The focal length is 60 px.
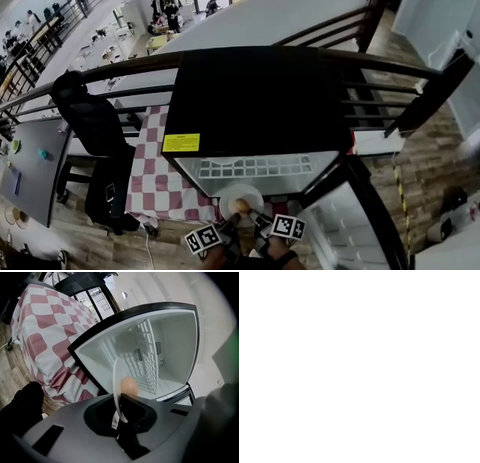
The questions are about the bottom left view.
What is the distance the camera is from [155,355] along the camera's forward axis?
14.8cm

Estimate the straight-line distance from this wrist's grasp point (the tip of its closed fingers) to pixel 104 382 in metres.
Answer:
0.14

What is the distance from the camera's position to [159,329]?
24.8 cm

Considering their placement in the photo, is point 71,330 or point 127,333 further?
point 127,333

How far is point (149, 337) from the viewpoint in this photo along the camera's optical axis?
0.14m

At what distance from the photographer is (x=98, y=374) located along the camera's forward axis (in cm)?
20.4

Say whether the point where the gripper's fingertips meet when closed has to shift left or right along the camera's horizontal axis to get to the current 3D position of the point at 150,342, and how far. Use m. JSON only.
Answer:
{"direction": "right", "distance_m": 0.085}

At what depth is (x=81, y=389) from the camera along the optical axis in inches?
6.45

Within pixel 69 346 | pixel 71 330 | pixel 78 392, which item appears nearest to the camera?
pixel 69 346

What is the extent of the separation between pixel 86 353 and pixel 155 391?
372mm

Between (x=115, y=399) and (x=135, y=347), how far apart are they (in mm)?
307

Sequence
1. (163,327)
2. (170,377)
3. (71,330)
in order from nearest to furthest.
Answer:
1. (71,330)
2. (163,327)
3. (170,377)

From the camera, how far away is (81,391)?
16.3 cm

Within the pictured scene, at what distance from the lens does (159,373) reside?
13.94 inches

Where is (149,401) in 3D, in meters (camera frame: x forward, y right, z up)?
(0.065, 0.042, -0.047)

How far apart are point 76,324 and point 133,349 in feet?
1.15

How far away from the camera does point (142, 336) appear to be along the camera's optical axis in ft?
0.65

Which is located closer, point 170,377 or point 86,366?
point 86,366

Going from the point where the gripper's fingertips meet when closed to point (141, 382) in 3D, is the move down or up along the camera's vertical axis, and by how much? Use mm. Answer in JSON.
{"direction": "down", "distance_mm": 58}

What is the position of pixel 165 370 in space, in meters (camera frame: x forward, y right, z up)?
(0.344, 0.341, -0.028)

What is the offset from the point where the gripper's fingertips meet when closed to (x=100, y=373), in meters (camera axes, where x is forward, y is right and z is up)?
(0.109, -0.084, 0.028)

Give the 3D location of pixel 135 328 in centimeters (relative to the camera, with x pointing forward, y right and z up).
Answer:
(23.2, 7.8, 18.1)

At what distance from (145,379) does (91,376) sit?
1.153 feet

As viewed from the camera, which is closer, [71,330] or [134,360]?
[71,330]

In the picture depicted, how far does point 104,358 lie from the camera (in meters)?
0.28

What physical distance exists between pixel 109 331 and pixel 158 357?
0.37 metres

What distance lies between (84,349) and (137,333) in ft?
0.89
